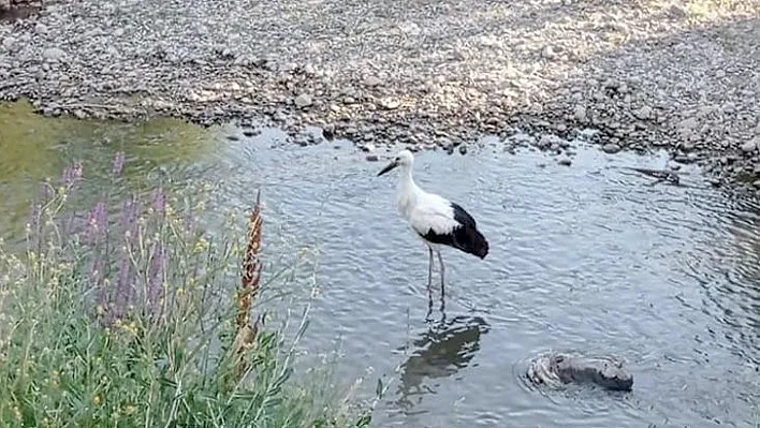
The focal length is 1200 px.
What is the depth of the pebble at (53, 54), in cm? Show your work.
Edge pixels: (42, 55), (65, 52)
Real size ~ 23.3 cm
Size in the image = sqrt((65 - 42)**2 + (55 - 52)**2) = 23 px
Depth = focal length * real size / size in the image = 1200 * 23.3 / 23 = 1215.7 cm
